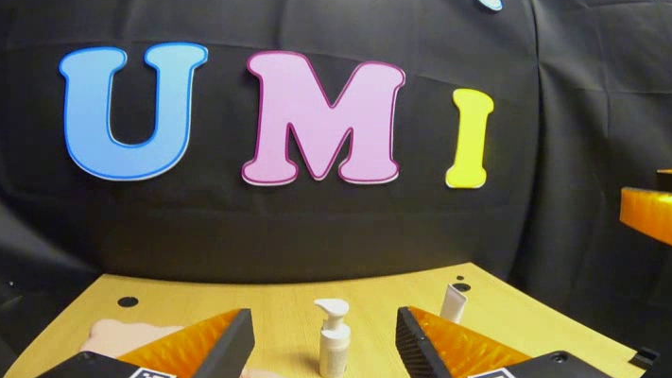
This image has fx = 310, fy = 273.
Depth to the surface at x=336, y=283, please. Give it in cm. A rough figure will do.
78 cm from the camera.
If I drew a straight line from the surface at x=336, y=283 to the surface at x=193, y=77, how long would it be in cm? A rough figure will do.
About 66 cm apart.
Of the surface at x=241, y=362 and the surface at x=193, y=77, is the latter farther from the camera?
Yes.
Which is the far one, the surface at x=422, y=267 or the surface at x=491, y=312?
Probably the surface at x=422, y=267.
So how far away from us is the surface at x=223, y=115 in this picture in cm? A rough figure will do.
Estimated at 57 cm.
